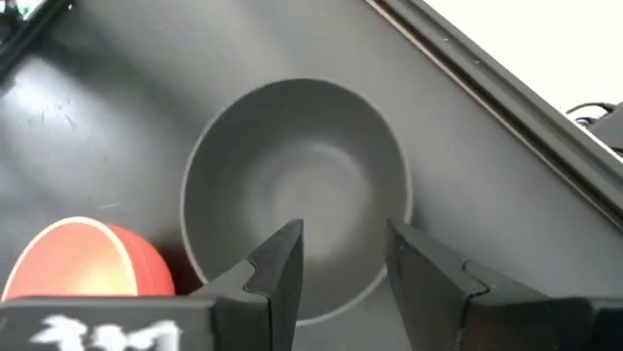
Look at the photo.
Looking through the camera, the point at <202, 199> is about 8.8 inches away.
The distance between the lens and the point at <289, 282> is 3.1 inches.
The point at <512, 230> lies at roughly 8.3 inches from the camera.
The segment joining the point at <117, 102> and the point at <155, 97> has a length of 2.3 inches.
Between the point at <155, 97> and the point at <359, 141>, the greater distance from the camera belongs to the point at <155, 97>.
